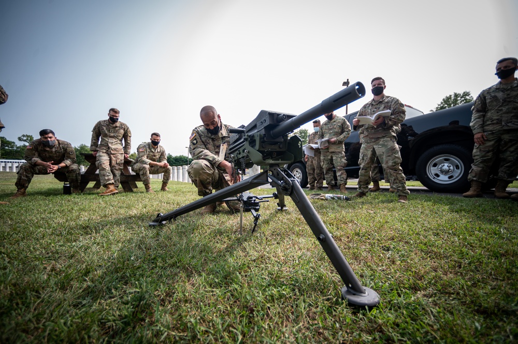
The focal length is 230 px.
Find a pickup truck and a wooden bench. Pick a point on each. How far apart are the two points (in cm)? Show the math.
Pickup truck: at (422, 149), depth ≈ 399.3 cm
Wooden bench: at (94, 175), depth ≈ 471.6 cm
Difference across the image ≈ 619.5 cm
Depth difference = 471.6 - 399.3 = 72.3 cm
Total distance = sqrt(difference across the image^2 + depth difference^2) = sqrt(619.5^2 + 72.3^2) = 623.7 cm
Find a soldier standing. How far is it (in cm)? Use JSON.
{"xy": [380, 140], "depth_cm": 351.0}
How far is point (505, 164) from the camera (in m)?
3.169
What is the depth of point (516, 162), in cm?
308.8
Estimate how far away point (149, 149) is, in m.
5.685
